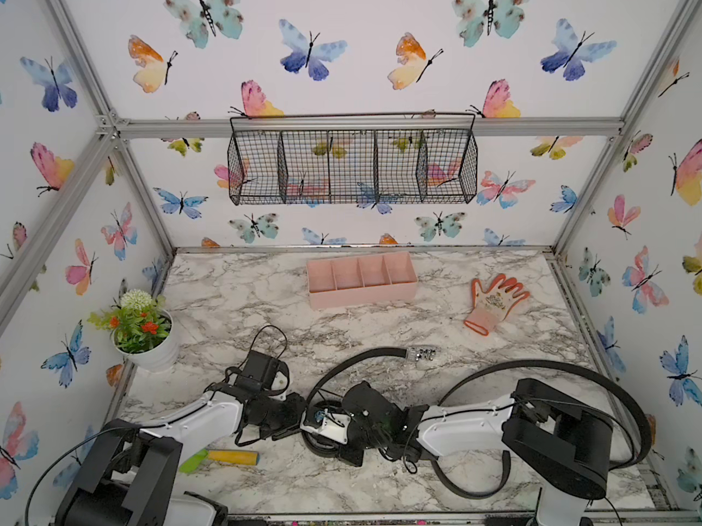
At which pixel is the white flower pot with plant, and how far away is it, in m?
(140, 323), 0.870 m
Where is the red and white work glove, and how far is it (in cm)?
(490, 306), 108.9 cm
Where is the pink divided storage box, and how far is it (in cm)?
(367, 278), 116.5 cm
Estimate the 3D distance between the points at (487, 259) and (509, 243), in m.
0.11
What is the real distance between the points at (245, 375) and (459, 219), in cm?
78.5
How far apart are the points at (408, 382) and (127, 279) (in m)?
0.76
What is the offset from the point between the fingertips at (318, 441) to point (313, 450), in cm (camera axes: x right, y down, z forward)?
-1.0, 1.4, -1.1
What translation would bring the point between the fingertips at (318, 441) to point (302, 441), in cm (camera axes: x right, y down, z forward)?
-3.4, 0.4, 1.5
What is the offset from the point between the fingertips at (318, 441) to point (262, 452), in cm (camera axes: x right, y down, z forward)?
-11.8, 2.7, 1.0
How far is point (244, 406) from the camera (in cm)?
64.2
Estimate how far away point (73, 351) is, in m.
0.86
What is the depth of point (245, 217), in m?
1.20
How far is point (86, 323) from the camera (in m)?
0.91
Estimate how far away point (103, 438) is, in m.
0.46
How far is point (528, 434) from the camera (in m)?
0.48
